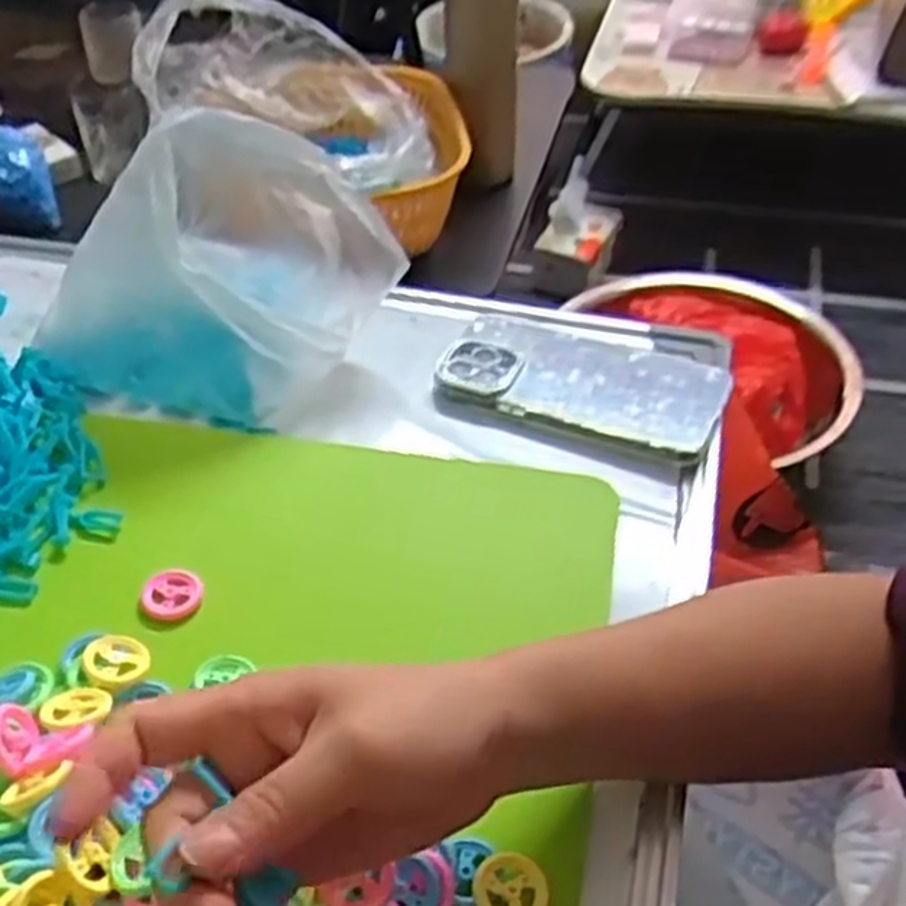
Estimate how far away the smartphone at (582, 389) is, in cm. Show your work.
Edges: (435, 367), (725, 408)
True size parallel to the image plane ≈ 17.4 cm
Size in the image = √((725 − 435)² + (408 − 367)²) = 293 px
Focal length ≈ 1040 px
Distance = focal length × true size / size in the image = 1040 × 17.4 / 293 = 61.8 cm
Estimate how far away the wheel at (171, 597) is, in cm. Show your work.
Edges: (138, 597), (204, 597)
True size parallel to the image plane ≈ 3.3 cm
Size in the image = 204 − 138 = 66 px
Distance = focal length × true size / size in the image = 1040 × 3.3 / 66 = 52.0 cm
